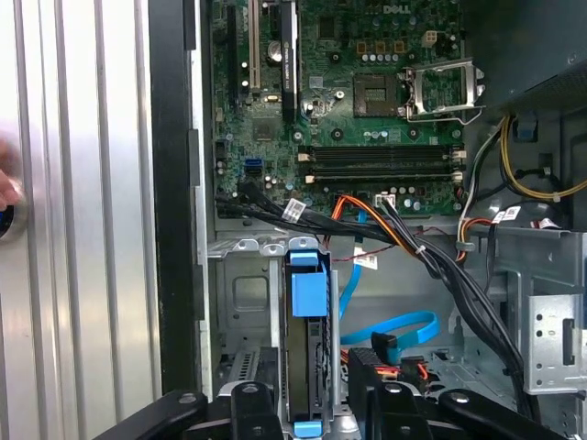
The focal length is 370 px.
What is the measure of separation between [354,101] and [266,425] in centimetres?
32.1

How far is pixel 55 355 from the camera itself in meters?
0.38

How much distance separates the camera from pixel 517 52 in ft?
0.93

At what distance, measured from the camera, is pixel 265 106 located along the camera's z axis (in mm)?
353

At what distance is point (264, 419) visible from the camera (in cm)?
9.2

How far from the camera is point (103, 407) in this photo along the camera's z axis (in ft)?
1.24

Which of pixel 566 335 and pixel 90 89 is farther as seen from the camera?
pixel 90 89

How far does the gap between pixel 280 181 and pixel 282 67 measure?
107mm

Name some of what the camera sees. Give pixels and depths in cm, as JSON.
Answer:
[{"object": "disk", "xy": [306, 297], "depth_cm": 21.8}, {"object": "motherboard", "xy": [368, 119], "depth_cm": 35.6}]

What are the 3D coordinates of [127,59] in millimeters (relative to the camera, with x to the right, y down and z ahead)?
(-168, -169, 369)

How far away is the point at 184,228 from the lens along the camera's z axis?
19.9 cm

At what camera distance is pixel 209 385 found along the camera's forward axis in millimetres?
209

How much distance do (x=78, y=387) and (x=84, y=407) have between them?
0.02m

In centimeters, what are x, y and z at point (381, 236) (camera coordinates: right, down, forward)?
(7.6, 1.0, 30.8)

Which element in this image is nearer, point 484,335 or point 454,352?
point 484,335

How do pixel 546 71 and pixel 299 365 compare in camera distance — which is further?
pixel 546 71

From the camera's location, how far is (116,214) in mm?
373

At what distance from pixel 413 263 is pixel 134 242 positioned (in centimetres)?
29.0
